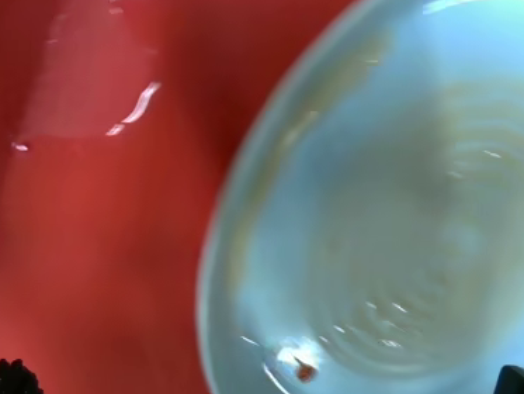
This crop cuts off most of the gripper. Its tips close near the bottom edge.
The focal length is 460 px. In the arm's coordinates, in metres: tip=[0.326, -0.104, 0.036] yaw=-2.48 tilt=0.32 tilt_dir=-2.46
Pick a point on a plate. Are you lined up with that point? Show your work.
Plate: at (450, 217)
Where the gripper would land: (219, 292)
Gap right in the picture ≈ 0.078 m
Gap up in the picture ≈ 0.012 m
Picture right, in the arm's axes = (cos(yaw), sin(yaw)) = (cos(-2.48), sin(-2.48)) = (-0.789, -0.614)
Picture up, in the arm's axes = (-sin(yaw), cos(yaw)) = (0.614, -0.789)
Move = gap right * picture right + gap up * picture up = 0.078 * (-0.789, -0.614) + 0.012 * (0.614, -0.789) = (-0.054, -0.057) m
New position = tip + move = (0.326, -0.104) + (-0.054, -0.057) = (0.272, -0.161) m
Distance to move = sqrt((-0.054)^2 + (-0.057)^2) = 0.079 m
Lined up (within 0.02 m)? 0.079 >= 0.02, so no
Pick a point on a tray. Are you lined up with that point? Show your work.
Tray: at (69, 258)
Where the gripper would land: (219, 292)
Gap right in the picture ≈ -0.037 m
Gap up in the picture ≈ 0.014 m
Picture right, in the arm's axes = (cos(yaw), sin(yaw)) = (cos(-2.48), sin(-2.48)) = (-0.789, -0.614)
Picture up, in the arm's axes = (-sin(yaw), cos(yaw)) = (0.614, -0.789)
Move = gap right * picture right + gap up * picture up = -0.037 * (-0.789, -0.614) + 0.014 * (0.614, -0.789) = (0.038, 0.012) m
New position = tip + move = (0.326, -0.104) + (0.038, 0.012) = (0.364, -0.092) m
Distance to move = sqrt(0.038^2 + 0.012^2) = 0.040 m
Lined up (within 0.02 m)? 0.040 >= 0.02, so no
